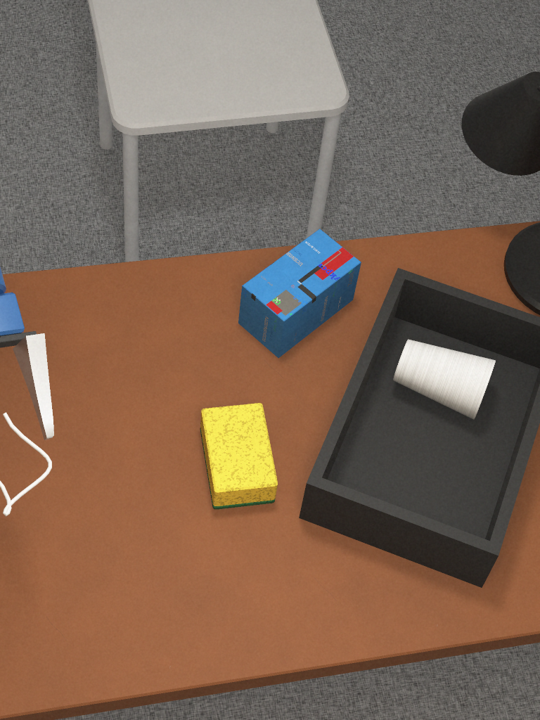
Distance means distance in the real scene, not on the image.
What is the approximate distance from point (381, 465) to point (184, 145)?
164.4 centimetres

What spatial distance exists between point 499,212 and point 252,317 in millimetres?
1525

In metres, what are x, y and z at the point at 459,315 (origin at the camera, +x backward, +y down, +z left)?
(-1.442, -0.050, -0.214)

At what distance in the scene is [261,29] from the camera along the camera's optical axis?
243.3cm

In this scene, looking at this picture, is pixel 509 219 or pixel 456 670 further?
pixel 509 219

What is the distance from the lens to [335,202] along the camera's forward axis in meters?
2.814

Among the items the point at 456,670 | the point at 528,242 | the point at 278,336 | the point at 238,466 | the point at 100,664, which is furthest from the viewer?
the point at 456,670

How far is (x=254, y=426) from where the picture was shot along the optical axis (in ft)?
4.410

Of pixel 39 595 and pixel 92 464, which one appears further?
pixel 92 464

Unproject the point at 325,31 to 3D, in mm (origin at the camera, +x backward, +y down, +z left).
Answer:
(-2444, -628, -107)

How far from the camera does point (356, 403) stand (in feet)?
4.553

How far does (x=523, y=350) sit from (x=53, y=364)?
1.731 ft

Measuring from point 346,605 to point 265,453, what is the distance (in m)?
0.177

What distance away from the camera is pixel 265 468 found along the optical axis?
131.7cm

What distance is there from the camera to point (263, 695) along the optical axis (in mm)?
2171

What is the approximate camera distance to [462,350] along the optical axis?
1.468m

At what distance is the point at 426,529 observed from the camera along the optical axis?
4.114ft
